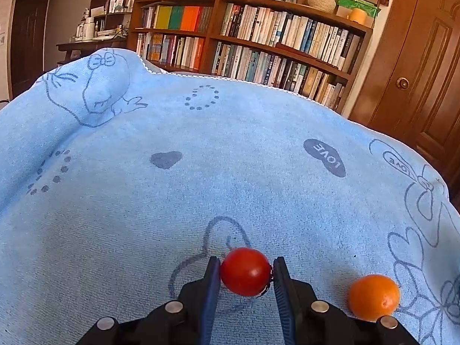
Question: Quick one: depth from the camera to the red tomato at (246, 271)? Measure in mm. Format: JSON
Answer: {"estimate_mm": 114}

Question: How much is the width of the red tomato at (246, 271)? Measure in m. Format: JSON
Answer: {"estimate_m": 0.027}

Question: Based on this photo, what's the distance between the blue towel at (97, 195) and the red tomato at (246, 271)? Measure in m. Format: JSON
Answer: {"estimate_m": 0.137}

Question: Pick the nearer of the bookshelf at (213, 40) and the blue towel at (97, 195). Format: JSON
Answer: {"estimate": "blue towel"}

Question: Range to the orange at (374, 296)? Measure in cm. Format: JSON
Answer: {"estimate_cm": 13.3}

